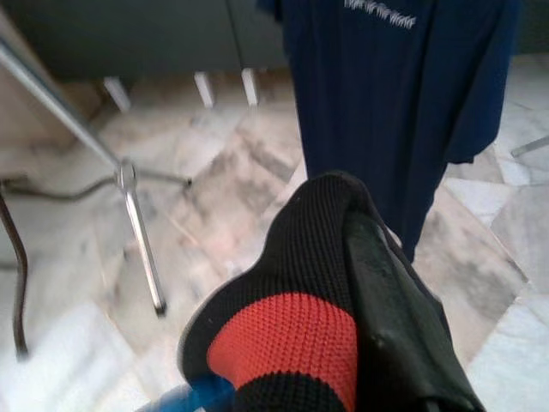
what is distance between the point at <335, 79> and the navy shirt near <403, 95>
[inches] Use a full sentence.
Going straight from the point at <335, 79> to the navy shirt near <403, 95> covers 5.5 in.

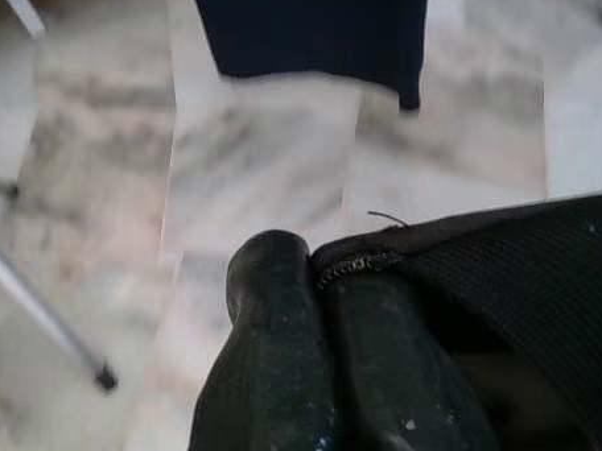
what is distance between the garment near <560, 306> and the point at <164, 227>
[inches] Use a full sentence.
Going straight from the garment near <560, 306> to the point at <164, 227> covers 33.7 in.

